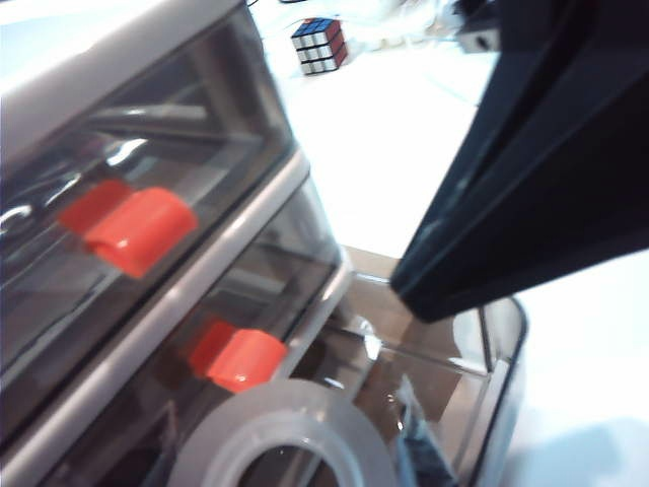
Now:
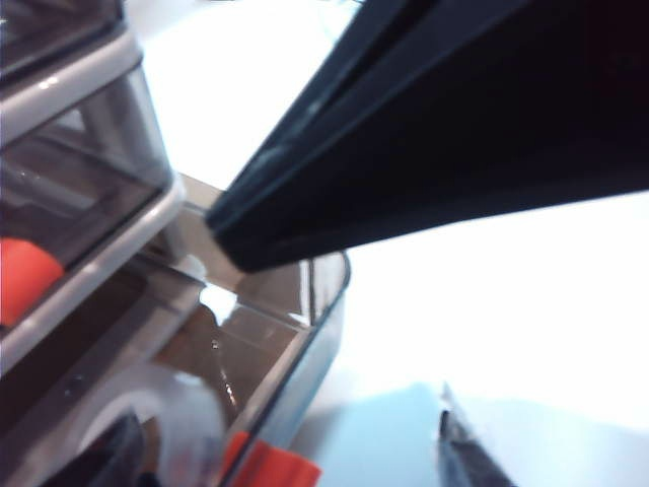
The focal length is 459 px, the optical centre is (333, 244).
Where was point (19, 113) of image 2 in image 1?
[242, 234]
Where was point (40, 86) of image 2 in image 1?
[251, 211]
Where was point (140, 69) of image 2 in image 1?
[309, 176]
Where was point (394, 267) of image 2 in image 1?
[555, 294]
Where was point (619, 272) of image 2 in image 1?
out of view
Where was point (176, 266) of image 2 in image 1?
[347, 327]
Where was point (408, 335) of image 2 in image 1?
[587, 365]
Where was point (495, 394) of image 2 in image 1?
out of view
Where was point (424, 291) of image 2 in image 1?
[595, 316]
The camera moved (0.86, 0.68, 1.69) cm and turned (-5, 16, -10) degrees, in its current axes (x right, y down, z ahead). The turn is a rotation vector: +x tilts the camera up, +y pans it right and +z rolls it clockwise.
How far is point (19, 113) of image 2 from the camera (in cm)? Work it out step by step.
Match in image 1: (242, 234)
Lens distortion: small
Without the rotation = (242, 234) rotated by (5, -16, 10) degrees = (104, 161)
Disparity in x = 104 − 19 = 85 px
Pixels from centre = 104 − 333 = -229 px
Depth = (focal length × move right − pixels from centre × move ahead) / disparity = (459 × 0.86 − (-229) × 1.69) / 85 = (394.74 − (-387.01)) / 85 = 781.75 / 85 = 9.2 cm
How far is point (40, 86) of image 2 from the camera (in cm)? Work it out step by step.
Match in image 1: (251, 211)
Lens distortion: small
Without the rotation = (251, 211) rotated by (5, -16, 10) degrees = (118, 138)
Disparity in x = 118 − 40 = 78 px
Pixels from centre = 118 − 333 = -215 px
Depth = (focal length × move right − pixels from centre × move ahead) / disparity = (459 × 0.86 − (-215) × 1.69) / 78 = (394.74 − (-363.35)) / 78 = 758.09 / 78 = 9.7 cm
